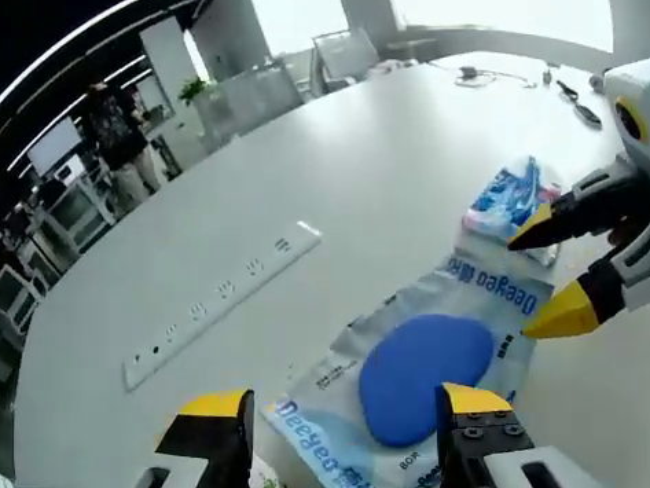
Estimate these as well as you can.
pixel [407, 211] distance from lens (inches) = 12.9
line length pixel [311, 132] to pixel [285, 57] (inches) = 140.4
pixel [285, 57] distance from lens (inches) = 131.2
depth to pixel [517, 76] (inches) = 28.3
depth reading for pixel [414, 59] (inches) = 64.0
camera proximity pixel [106, 157] vs pixel [311, 132] = pixel [311, 132]
